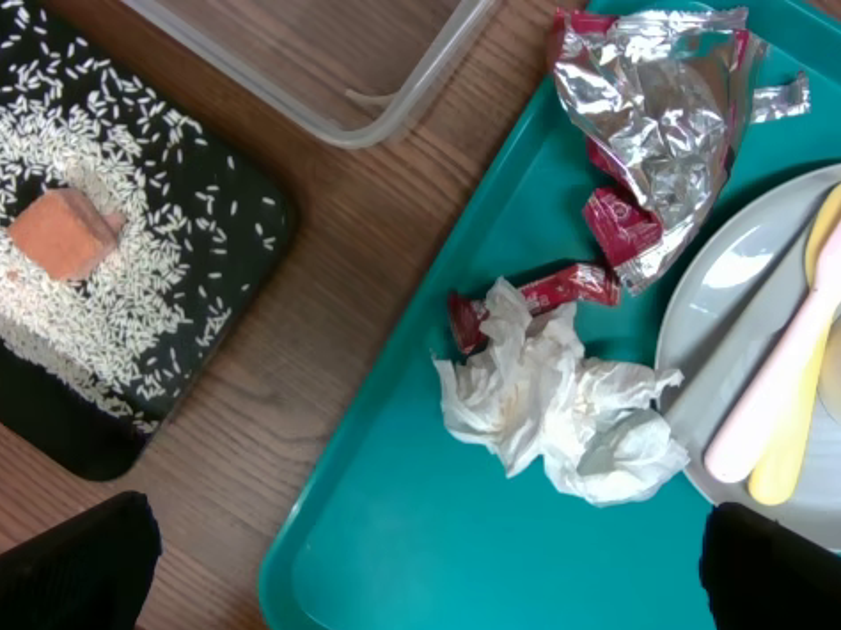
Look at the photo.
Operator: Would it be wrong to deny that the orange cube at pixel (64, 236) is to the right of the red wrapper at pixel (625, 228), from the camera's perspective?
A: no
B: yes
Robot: A
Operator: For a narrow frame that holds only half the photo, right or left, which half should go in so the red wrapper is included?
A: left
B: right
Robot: B
